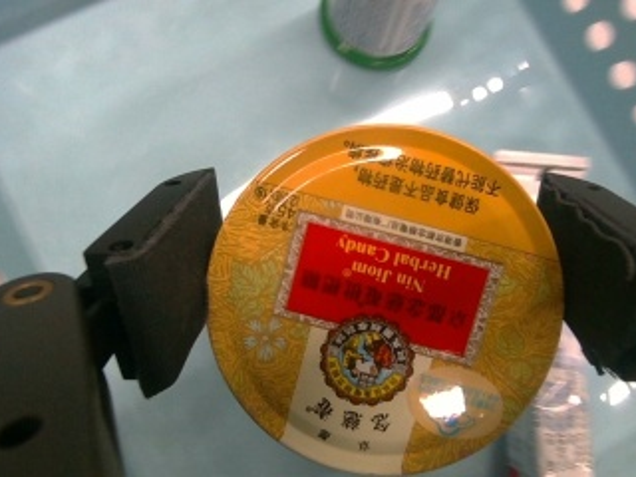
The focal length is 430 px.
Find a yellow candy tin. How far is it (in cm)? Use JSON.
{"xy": [384, 273], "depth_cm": 7.9}
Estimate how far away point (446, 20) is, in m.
0.156
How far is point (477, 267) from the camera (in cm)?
8.0
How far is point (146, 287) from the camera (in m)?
0.068
